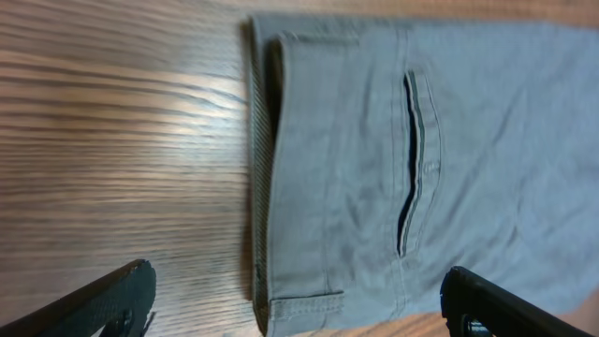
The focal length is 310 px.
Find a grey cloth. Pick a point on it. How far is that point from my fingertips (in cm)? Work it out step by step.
Where the fingertips would meet: at (297, 277), depth ≈ 9.5 cm
Grey cloth: at (425, 146), depth ≈ 20.1 cm
Forward = object depth − fingertip depth = 20.1 − 9.5 = 10.6 cm
Right of the fingertips ≈ 8.4 cm
Down from the fingertips ≈ -4.9 cm
Total distance = √(forward² + right² + down²) = √(10.6² + 8.4² + (-4.9)²) = 14.4 cm
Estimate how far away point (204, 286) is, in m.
0.19
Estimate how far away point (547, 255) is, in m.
0.32
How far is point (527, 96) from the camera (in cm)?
27.1
